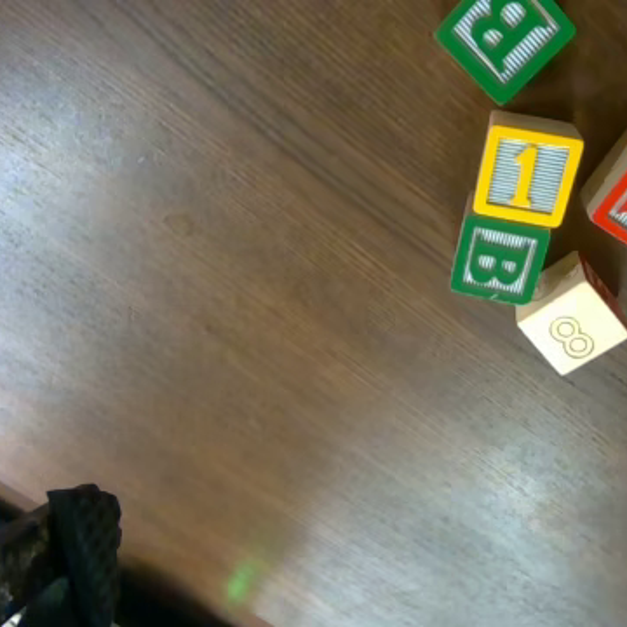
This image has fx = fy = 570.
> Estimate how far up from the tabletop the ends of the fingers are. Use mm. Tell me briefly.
To bring its tips level with the tabletop, the hand must descend 152 mm.
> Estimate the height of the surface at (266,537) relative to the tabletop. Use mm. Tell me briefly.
Measured up from the tabletop, the surface at (266,537) is at 0 mm.
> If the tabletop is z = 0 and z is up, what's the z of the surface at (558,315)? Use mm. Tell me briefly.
Measured up from the tabletop, the surface at (558,315) is at 31 mm.
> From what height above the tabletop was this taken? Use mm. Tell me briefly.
The lens's height over the tabletop is 219 mm.
